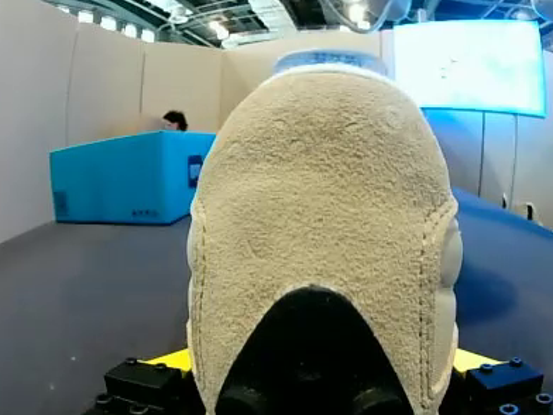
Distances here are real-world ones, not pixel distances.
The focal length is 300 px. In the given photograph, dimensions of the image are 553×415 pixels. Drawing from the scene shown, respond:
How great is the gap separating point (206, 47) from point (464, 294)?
295.2cm

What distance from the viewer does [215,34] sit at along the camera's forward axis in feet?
17.944

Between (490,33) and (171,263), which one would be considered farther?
(490,33)

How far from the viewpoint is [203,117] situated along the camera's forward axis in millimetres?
2673

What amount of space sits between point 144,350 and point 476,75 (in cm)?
203.2

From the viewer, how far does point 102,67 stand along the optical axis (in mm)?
1766

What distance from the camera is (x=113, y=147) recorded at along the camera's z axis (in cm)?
42.6

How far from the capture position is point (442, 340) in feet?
0.210

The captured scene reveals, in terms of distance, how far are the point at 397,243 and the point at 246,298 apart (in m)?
0.039

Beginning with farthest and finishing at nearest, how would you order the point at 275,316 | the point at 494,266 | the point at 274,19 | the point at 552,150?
1. the point at 274,19
2. the point at 552,150
3. the point at 494,266
4. the point at 275,316

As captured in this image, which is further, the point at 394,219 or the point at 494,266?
the point at 494,266

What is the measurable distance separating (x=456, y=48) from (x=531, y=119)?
2.656 feet

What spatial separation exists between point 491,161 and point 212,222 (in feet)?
7.649

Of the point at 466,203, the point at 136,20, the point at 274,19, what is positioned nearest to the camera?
the point at 466,203

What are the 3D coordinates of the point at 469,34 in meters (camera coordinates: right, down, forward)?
(1.167, -1.168, 1.392)

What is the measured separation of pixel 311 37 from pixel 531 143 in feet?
6.497

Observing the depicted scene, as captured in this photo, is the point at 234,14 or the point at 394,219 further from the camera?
the point at 234,14

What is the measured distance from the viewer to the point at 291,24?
493.4 centimetres

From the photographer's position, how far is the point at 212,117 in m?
2.734

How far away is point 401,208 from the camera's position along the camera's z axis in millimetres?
68

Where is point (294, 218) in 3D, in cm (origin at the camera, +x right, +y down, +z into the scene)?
(0.4, 0.3, 7.1)

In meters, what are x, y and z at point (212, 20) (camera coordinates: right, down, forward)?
(-1.441, -3.767, 5.106)

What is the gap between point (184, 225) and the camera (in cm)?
43.6
